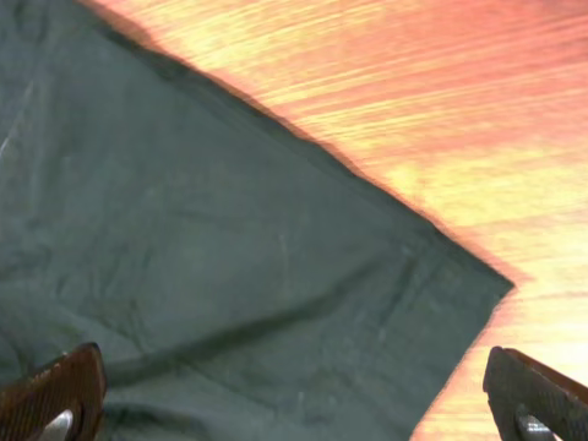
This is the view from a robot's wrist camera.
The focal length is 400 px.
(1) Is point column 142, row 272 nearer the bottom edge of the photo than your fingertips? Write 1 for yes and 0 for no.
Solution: 0
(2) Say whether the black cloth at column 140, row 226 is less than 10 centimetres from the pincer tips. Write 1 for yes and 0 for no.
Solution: 0
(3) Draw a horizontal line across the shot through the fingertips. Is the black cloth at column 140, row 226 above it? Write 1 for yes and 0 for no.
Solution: 1
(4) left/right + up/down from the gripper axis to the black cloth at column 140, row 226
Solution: left by 13.5 centimetres, then down by 6.8 centimetres
